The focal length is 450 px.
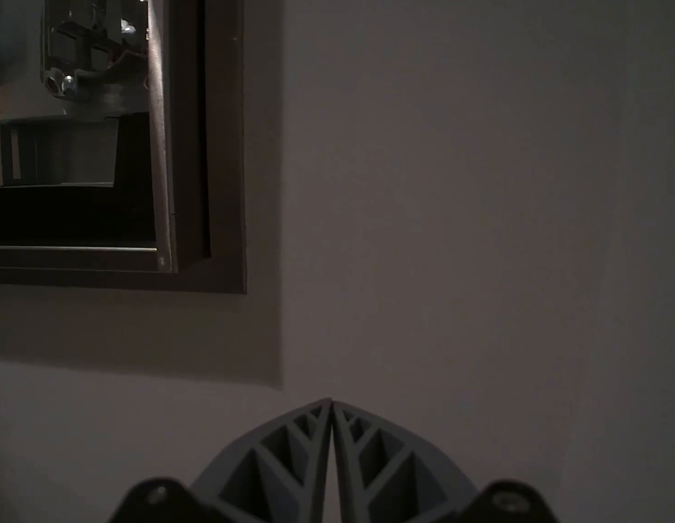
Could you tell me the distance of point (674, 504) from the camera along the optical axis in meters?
0.321

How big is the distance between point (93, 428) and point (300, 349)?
0.630 feet

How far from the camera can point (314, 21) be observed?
10.86 inches

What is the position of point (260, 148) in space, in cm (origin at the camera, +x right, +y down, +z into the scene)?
(-5.1, -7.5, 29.3)

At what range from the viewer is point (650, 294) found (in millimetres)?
294

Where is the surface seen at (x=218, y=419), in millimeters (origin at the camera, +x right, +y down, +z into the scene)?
(-93, 122, 333)

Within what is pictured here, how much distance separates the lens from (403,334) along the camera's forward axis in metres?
0.312

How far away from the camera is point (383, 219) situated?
0.297 m

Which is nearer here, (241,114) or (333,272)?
(241,114)

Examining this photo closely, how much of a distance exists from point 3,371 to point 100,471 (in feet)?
0.389

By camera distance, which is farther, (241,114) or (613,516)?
(613,516)

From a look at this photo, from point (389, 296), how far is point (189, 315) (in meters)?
0.145

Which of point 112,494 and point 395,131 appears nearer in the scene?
point 395,131

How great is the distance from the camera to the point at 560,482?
0.325m

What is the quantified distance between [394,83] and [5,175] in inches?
10.27

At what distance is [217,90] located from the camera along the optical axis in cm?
27.8

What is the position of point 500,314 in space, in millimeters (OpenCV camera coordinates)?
(113, 36, 305)

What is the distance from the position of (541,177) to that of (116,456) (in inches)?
15.40

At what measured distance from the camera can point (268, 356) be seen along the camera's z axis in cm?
32.1

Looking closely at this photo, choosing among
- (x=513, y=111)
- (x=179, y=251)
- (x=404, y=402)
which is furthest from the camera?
(x=404, y=402)

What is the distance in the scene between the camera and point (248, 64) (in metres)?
0.283

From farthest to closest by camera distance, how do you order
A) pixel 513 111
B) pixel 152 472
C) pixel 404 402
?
pixel 152 472, pixel 404 402, pixel 513 111

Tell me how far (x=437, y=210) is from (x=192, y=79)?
17.4 cm
